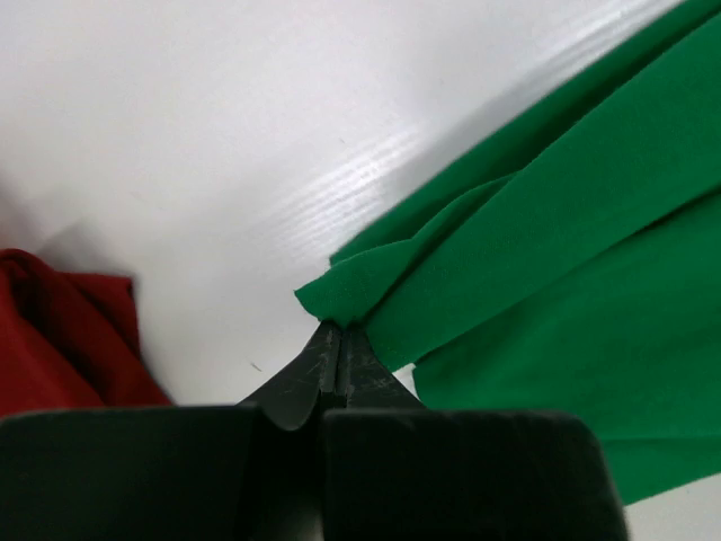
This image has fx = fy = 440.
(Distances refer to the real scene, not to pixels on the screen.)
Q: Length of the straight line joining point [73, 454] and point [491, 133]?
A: Roughly 173 mm
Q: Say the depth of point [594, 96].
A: Roughly 160 mm
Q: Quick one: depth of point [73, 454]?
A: Roughly 32 mm
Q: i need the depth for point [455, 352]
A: Roughly 203 mm
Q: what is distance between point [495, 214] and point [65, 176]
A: Roughly 202 mm
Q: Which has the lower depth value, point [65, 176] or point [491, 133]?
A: Point [491, 133]
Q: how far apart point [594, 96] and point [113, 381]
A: Roughly 245 mm
